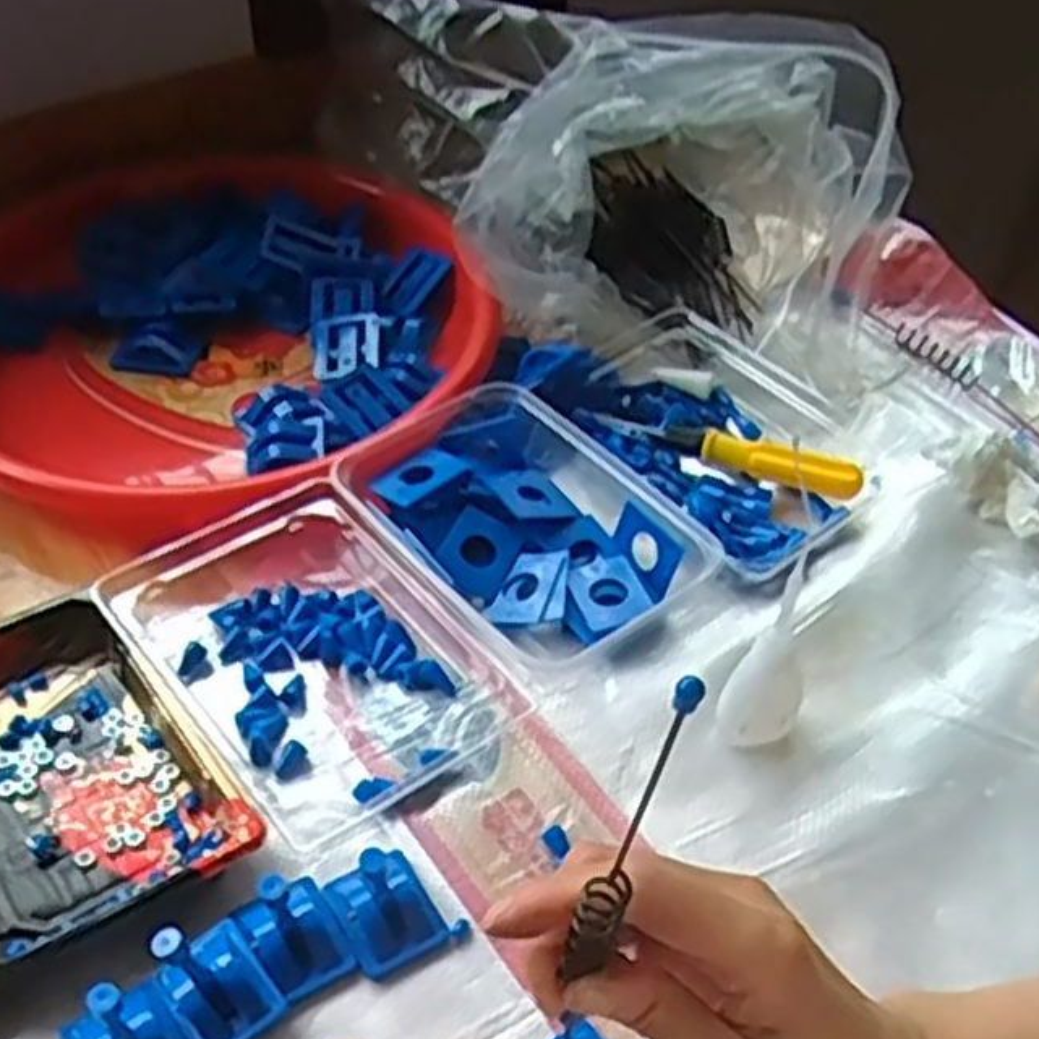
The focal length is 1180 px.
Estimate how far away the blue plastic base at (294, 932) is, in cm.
41.8
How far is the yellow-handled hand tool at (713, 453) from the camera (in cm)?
59.5
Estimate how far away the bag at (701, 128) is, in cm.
65.1
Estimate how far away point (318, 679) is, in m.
0.490
